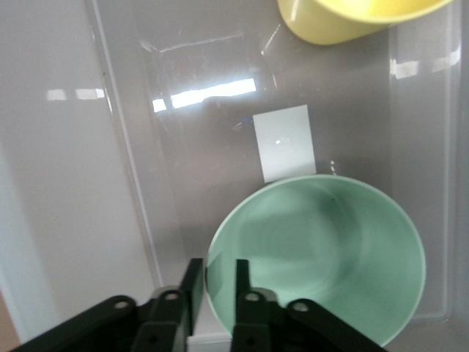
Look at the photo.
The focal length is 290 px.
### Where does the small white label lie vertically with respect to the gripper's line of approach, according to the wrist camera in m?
Up 0.083 m.

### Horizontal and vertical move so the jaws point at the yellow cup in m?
Right 0.049 m / up 0.121 m.

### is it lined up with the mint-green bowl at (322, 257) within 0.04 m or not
No.

